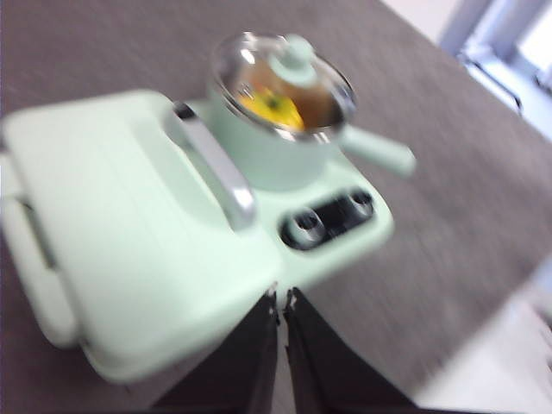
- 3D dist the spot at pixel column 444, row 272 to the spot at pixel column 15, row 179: 482 mm
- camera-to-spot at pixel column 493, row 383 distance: 429 mm
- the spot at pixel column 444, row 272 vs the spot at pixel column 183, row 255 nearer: the spot at pixel column 183, row 255
